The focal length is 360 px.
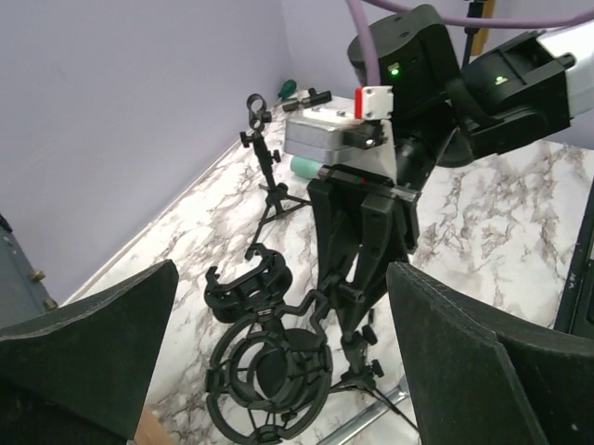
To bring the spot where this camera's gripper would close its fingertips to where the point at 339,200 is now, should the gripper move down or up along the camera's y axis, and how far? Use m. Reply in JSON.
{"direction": "up", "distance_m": 0.039}

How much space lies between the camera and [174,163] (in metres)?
0.775

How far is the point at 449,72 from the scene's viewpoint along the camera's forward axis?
259 mm

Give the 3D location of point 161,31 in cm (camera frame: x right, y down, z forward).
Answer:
(-24.7, -34.9, 64.3)

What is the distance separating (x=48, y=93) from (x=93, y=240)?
0.268 m

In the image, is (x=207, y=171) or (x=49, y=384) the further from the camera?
(x=207, y=171)

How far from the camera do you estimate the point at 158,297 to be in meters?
0.128

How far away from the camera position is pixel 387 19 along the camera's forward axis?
27.4 cm

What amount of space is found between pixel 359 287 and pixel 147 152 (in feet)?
1.899

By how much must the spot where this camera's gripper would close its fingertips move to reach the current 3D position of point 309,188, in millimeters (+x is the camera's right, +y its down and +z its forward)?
(14, -48, 131)

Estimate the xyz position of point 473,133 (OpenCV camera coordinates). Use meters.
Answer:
(0.134, -0.071, 0.277)

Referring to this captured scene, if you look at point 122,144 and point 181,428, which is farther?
point 122,144

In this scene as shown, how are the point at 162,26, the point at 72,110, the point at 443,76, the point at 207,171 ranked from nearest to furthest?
1. the point at 443,76
2. the point at 72,110
3. the point at 162,26
4. the point at 207,171

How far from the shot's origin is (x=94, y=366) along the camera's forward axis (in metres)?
0.088

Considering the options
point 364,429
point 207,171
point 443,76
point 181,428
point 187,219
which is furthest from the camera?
point 207,171

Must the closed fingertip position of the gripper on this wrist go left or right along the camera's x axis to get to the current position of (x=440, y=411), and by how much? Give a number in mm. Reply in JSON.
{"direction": "right", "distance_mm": 44}

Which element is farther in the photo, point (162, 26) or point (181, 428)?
point (162, 26)

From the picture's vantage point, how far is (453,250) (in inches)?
23.68

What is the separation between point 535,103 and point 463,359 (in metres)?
0.253

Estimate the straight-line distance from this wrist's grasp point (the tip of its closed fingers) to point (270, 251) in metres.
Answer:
0.306

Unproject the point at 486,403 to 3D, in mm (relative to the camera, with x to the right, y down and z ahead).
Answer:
(38, 36, 73)

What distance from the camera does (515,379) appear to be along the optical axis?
0.207 feet

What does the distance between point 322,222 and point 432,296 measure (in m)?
0.192

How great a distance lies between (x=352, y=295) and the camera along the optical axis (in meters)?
0.287

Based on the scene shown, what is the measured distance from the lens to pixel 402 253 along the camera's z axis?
0.951 feet

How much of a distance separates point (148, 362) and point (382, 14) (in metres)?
0.839

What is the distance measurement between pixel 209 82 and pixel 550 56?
666mm
